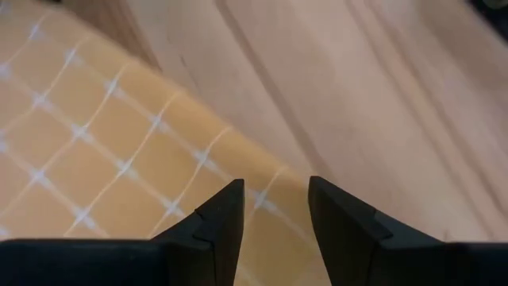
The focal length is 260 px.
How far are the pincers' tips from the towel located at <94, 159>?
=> 0.11 m.
